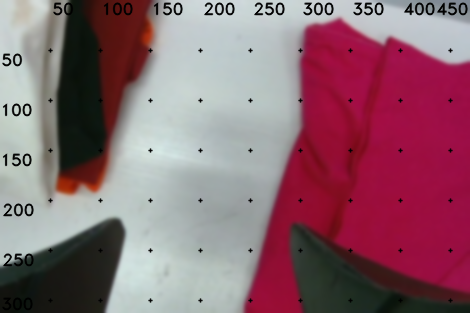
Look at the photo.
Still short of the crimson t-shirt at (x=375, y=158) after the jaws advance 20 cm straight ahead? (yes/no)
No.
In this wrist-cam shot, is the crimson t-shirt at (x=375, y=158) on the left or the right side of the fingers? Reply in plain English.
Right, that's it.
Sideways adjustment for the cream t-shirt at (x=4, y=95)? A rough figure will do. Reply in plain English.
It's 12 cm to the left.
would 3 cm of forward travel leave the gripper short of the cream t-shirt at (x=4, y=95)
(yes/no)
Yes.
